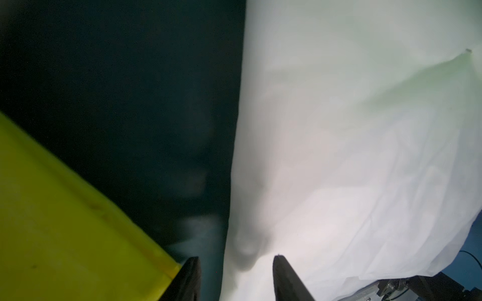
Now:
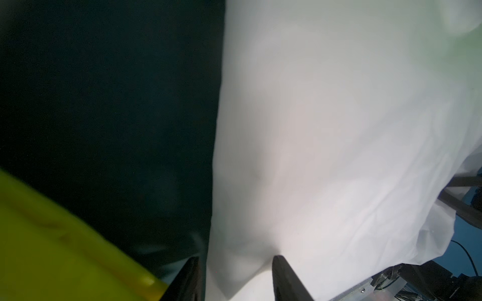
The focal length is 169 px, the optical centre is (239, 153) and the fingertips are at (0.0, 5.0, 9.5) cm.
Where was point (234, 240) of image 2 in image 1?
[243, 235]
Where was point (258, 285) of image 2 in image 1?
[263, 278]
